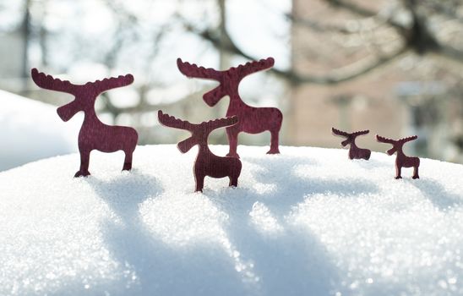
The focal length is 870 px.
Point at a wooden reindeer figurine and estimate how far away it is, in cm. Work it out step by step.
Location: (90, 120)
Edge pixels: (35, 68), (130, 168)
Apparent size = sqrt((130 - 35)^2 + (168 - 68)^2) = 138 px
Physical size: about 11.0 cm
Depth = focal length * physical size / apparent size = 870 * 11.0 / 138 = 69.3 cm
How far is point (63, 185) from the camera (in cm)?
63.8
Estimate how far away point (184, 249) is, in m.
0.538
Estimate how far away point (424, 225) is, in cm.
55.9
